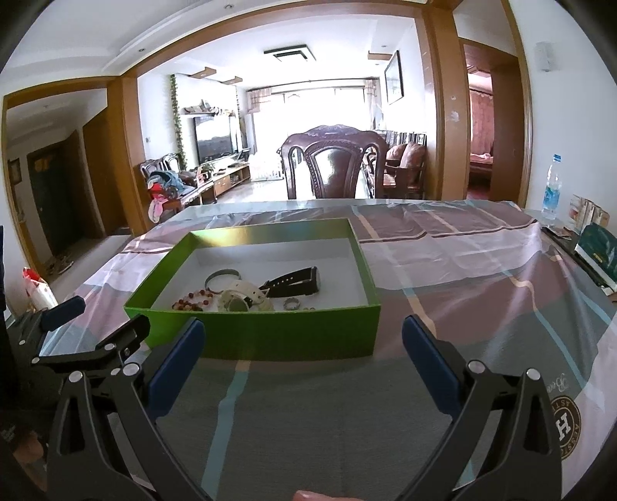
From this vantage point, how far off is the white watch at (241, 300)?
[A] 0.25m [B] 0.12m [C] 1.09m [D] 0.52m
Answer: [A]
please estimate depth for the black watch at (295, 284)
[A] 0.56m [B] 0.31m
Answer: [B]
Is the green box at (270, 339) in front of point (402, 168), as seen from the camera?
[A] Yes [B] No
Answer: [A]
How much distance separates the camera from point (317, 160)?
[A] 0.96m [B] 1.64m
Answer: [A]
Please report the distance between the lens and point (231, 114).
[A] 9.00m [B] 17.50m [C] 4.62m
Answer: [C]
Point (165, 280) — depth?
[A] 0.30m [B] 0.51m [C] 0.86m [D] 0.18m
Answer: [A]
